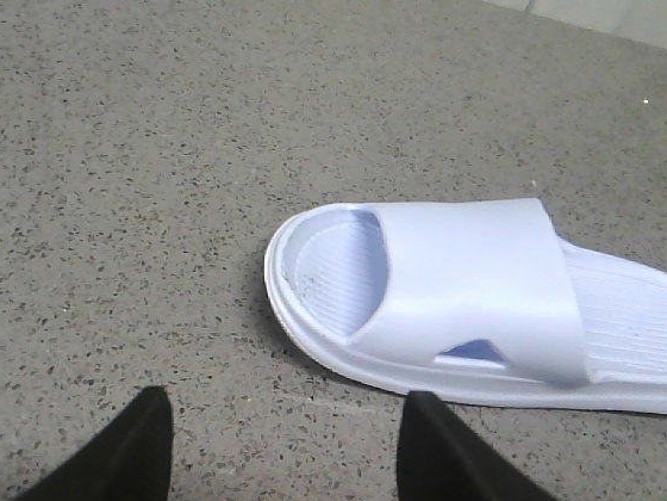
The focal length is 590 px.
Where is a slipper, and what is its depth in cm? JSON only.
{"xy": [463, 303], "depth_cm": 23.4}
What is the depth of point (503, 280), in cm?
23.9
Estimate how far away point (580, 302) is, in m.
0.29
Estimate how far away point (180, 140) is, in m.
0.32
